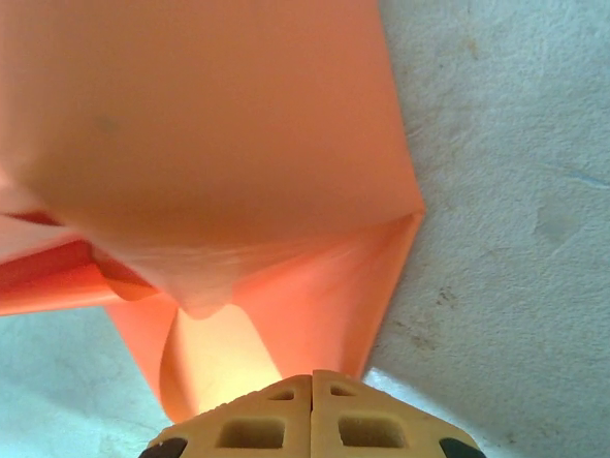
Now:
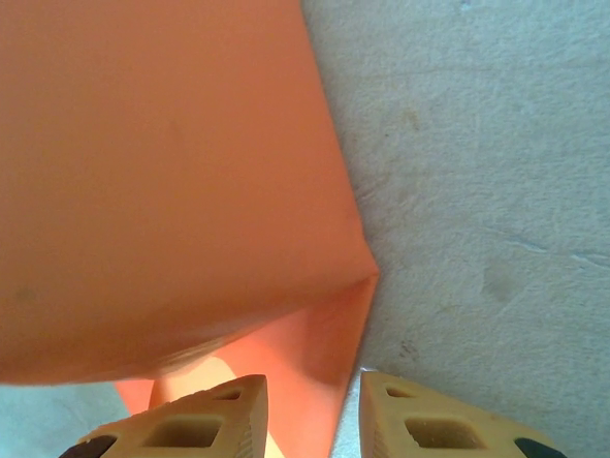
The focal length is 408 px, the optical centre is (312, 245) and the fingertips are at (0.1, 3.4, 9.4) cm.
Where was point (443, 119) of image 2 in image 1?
[506, 46]
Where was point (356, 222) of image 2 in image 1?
[405, 156]
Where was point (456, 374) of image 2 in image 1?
[498, 322]
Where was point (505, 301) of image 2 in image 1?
[558, 242]
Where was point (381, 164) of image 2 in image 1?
[432, 98]
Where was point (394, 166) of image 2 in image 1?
[447, 100]
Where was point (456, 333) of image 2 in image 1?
[501, 278]
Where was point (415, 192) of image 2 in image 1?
[468, 127]
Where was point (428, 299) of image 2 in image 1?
[473, 242]
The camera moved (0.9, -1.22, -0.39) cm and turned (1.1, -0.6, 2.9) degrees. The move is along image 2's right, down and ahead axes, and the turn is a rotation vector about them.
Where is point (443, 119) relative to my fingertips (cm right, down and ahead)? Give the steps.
In image 1: (506, 46)
Lens distortion: small
Without the rotation = (506, 46) rotated by (-1.1, 0.6, -2.9) degrees = (499, 45)
Shift in y = 45 − 119 = -74 px
Pixels from centre = 45 − 245 = -200 px
Depth = (focal length × move down − pixels from centre × move ahead) / shift = (408 × (-1.22) − (-200) × (-0.39)) / (-74) = (-497.76 − 78) / (-74) = -575.76 / (-74) = 7.8 cm
Right of the camera = (x − centre x) × depth / focal length = (443 − 312) × 7.8 / 408 = 2.5 cm
Down from the camera = (y − centre y) × depth / focal length = (119 − 245) × 7.8 / 408 = -2.4 cm
From the fingertips = (right, down, depth) − fingertips = (2.5, -2.4, 7.8) − (0.1, 3.4, 9.4) = (2.4, -5.8, -1.6) cm
Between the fingers? no
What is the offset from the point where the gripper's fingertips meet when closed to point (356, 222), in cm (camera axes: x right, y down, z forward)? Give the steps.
In image 1: (405, 156)
Lens distortion: small
Without the rotation = (405, 156) rotated by (-1.1, 0.6, -2.9) degrees = (405, 159)
Shift in y = 159 − 222 = -63 px
Pixels from centre = 159 − 245 = -86 px
Depth = (focal length × move down − pixels from centre × move ahead) / shift = (408 × (-1.22) − (-86) × (-0.39)) / (-63) = (-497.76 − 33.54) / (-63) = -531.3 / (-63) = 8.4 cm
Right of the camera = (x − centre x) × depth / focal length = (356 − 312) × 8.4 / 408 = 0.9 cm
Down from the camera = (y − centre y) × depth / focal length = (222 − 245) × 8.4 / 408 = -0.5 cm
From the fingertips = (right, down, depth) − fingertips = (0.9, -0.5, 8.4) − (0.1, 3.4, 9.4) = (0.8, -3.9, -1.0) cm
Between the fingers? no
